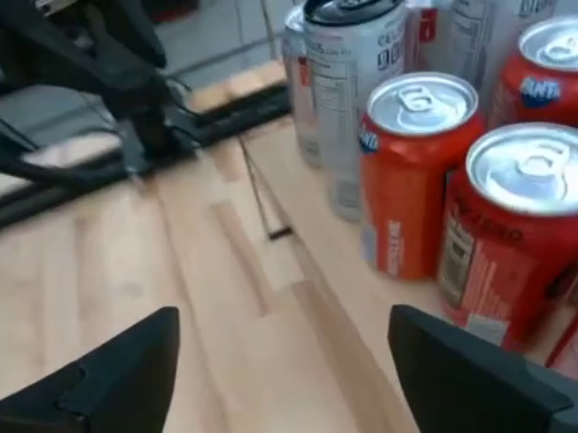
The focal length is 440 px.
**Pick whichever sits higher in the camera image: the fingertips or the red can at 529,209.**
the red can at 529,209

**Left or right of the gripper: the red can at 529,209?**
right

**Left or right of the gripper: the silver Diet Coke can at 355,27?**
right

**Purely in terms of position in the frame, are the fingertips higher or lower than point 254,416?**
higher

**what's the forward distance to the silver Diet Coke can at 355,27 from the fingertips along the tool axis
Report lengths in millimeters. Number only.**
164

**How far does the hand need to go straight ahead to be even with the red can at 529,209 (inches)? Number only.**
2.7

